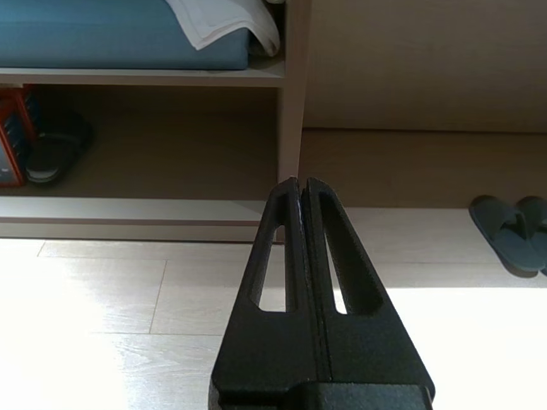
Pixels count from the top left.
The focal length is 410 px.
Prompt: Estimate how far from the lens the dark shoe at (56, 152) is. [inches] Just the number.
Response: 40.1

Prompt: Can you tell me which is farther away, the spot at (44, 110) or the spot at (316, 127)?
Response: spot at (316, 127)

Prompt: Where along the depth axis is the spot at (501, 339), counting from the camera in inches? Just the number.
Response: 32.7

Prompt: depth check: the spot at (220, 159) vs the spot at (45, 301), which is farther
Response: spot at (220, 159)

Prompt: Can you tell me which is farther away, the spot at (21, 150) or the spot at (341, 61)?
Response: spot at (341, 61)

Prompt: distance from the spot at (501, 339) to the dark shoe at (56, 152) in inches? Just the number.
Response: 43.4

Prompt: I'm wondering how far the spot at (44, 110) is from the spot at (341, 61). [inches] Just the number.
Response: 33.4

